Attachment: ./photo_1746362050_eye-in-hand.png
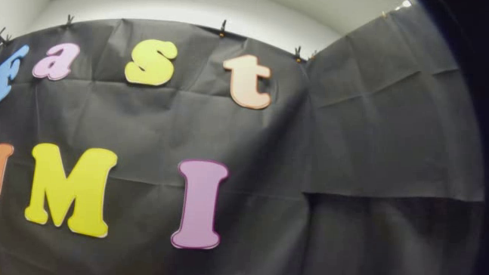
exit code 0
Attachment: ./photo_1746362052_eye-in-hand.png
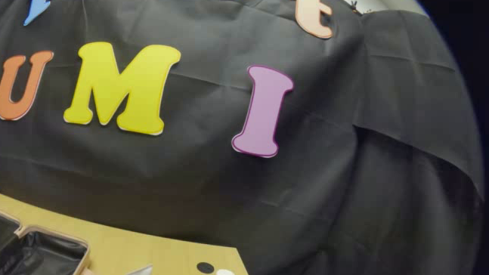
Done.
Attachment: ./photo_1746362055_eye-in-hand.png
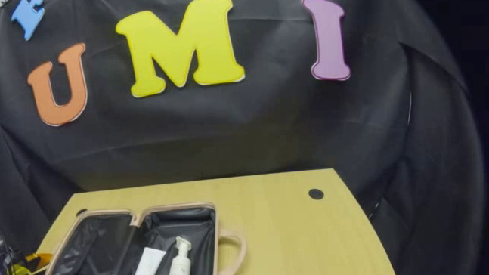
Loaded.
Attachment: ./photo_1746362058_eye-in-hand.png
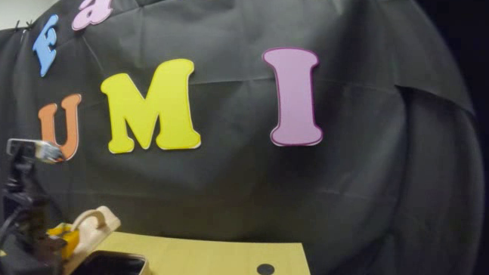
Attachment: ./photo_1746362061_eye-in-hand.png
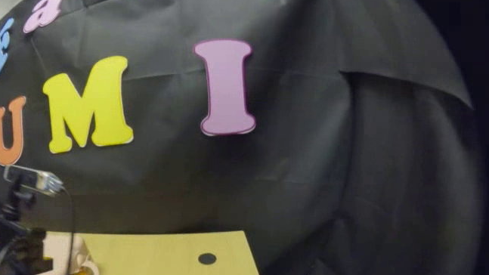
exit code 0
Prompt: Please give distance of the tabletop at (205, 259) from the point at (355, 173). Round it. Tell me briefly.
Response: Just about 61 cm.

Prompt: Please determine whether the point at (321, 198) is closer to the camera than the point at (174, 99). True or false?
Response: False

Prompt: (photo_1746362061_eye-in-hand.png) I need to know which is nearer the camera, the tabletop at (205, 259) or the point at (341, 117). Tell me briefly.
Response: Looks like the tabletop at (205, 259).

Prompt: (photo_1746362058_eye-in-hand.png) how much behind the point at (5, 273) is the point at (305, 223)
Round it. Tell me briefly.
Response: Approximately 63 cm.

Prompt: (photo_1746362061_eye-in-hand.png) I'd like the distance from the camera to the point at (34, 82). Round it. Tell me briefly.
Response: Looks like 63 cm.

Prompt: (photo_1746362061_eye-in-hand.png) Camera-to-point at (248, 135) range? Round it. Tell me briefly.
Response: About 77 cm from the camera.

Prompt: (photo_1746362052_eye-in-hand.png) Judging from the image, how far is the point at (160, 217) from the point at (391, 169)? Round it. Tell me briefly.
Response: 86 cm or so.

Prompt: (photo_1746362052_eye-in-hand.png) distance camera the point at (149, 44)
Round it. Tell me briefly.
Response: The point at (149, 44) sits about 72 cm away.

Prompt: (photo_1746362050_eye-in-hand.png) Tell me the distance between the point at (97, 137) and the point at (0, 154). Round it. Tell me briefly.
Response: That's roughly 41 cm.

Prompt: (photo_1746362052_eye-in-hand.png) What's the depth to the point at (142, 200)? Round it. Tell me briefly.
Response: The camera is 72 cm from the point at (142, 200).

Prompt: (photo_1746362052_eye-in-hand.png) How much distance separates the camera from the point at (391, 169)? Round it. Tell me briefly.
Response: 82 cm or so.

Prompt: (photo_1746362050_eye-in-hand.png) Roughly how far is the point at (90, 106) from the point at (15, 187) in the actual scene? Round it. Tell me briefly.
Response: Around 42 cm.

